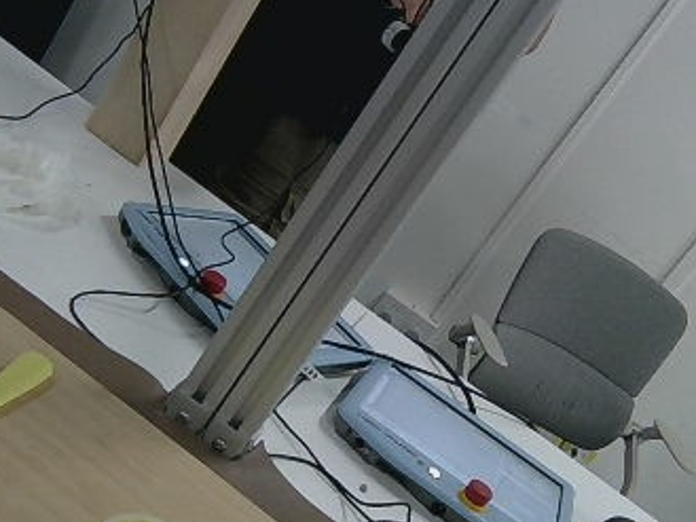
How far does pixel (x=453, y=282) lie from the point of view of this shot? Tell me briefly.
Pixel (x=453, y=282) is at a depth of 2630 mm.

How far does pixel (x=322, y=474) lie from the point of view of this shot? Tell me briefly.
Pixel (x=322, y=474) is at a depth of 957 mm.

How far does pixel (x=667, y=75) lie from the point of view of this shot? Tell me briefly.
Pixel (x=667, y=75) is at a depth of 2380 mm.

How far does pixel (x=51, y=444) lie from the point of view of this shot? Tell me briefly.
Pixel (x=51, y=444) is at a depth of 582 mm.

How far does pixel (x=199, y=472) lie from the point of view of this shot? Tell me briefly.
Pixel (x=199, y=472) is at a depth of 639 mm.

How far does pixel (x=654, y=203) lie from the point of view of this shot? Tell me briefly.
Pixel (x=654, y=203) is at a depth of 2456 mm.

